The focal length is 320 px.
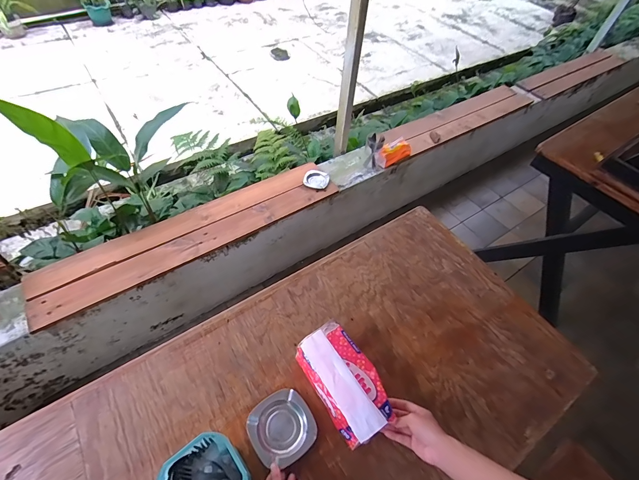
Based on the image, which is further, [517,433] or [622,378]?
[622,378]

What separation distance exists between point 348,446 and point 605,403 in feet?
4.82

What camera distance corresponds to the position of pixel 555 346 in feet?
2.33

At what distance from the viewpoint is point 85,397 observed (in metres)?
0.60

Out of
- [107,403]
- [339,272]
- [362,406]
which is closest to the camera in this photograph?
[362,406]

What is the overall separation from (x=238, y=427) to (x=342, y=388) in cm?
21.3

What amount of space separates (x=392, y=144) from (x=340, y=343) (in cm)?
126.8

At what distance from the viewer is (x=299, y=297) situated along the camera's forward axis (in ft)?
2.44

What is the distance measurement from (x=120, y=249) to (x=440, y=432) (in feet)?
4.00

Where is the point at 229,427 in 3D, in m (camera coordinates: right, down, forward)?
(-0.166, 0.347, 0.585)

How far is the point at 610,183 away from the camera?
1075 mm

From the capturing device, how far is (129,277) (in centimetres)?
115.5

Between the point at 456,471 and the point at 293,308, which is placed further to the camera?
the point at 293,308

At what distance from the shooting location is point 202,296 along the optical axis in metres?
1.46

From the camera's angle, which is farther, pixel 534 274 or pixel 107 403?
pixel 534 274

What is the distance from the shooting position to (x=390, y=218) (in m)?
2.05

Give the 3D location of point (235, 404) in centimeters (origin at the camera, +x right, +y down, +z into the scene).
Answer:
(-16.3, 31.7, 60.8)

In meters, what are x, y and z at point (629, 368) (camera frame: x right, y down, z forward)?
(1.374, 0.569, 1.395)

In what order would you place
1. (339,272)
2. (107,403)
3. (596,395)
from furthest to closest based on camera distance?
(596,395) → (339,272) → (107,403)

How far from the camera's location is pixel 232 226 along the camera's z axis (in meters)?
1.31

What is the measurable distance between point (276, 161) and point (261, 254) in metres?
0.49

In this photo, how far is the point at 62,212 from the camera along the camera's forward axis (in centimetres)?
115.6

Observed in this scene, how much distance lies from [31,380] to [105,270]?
50.0cm
